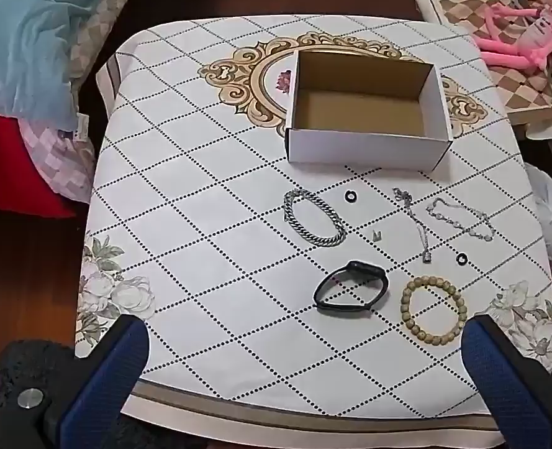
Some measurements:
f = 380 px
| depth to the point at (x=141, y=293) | 15.8 inches |
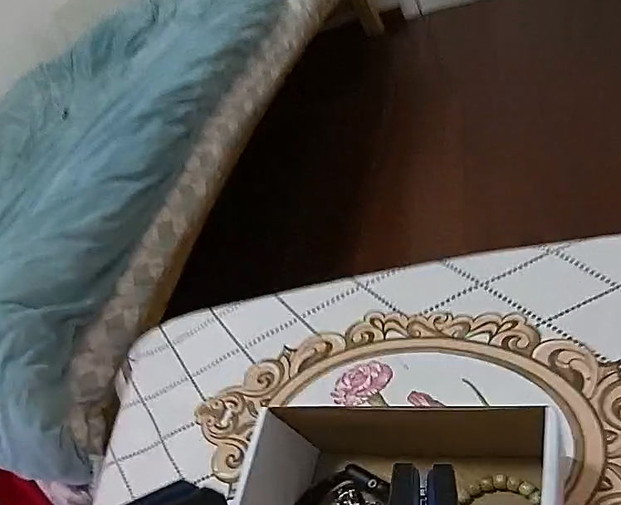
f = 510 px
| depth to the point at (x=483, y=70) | 60.8 inches |
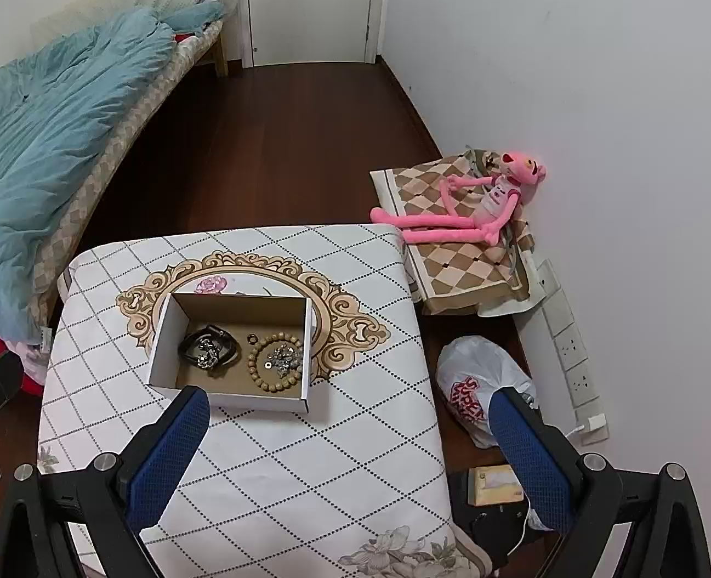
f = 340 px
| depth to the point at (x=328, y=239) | 20.8 inches |
